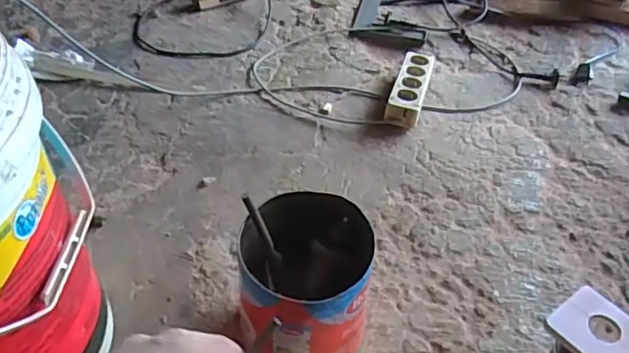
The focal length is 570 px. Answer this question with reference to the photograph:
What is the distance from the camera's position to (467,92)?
1.05 metres

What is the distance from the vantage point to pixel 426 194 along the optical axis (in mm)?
865

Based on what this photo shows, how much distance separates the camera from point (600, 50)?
1.15 m

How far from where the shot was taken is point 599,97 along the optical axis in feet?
3.40

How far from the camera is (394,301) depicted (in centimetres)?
73.0

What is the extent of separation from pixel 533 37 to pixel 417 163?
0.49m

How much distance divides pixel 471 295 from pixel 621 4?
0.80m

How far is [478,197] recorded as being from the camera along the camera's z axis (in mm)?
865

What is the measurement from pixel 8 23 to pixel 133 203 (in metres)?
0.61

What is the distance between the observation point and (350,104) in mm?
1010

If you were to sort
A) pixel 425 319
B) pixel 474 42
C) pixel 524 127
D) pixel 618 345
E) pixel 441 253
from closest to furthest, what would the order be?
pixel 618 345 → pixel 425 319 → pixel 441 253 → pixel 524 127 → pixel 474 42

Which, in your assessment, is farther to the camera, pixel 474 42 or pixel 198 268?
pixel 474 42

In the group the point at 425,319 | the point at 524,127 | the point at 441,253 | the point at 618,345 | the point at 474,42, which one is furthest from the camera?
the point at 474,42

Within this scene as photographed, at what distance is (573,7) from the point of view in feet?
3.94

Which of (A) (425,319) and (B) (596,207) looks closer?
(A) (425,319)

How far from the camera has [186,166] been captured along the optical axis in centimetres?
91.0

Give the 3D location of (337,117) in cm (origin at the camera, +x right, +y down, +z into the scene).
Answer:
(3.9, -10.2, 98.8)

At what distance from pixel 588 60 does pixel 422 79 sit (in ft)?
1.24

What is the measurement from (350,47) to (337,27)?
3.33 inches

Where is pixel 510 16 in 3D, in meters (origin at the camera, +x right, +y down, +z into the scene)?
(0.429, -0.350, 1.225)

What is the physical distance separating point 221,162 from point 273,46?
0.35 metres

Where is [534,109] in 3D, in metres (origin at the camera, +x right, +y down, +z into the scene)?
(0.403, -0.123, 1.028)

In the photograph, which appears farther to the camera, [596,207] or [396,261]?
[596,207]
